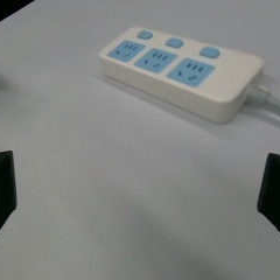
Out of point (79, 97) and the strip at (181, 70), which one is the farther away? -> point (79, 97)
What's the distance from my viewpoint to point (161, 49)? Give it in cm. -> 27.4 centimeters
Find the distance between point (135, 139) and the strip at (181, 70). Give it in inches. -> 3.1 inches
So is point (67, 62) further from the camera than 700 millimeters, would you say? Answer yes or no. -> no
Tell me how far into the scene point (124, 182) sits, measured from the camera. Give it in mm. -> 218 millimeters
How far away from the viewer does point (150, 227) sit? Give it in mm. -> 192 millimeters
